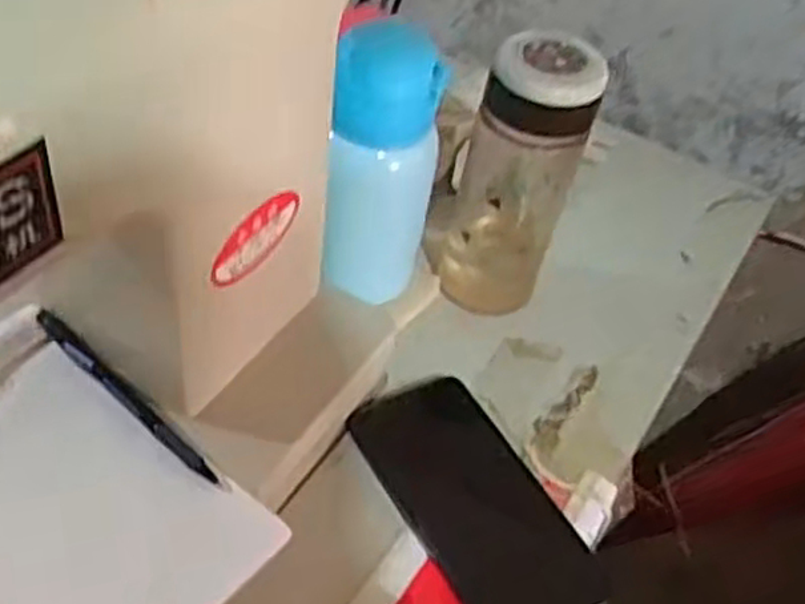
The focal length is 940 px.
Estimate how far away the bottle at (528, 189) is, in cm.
60.1
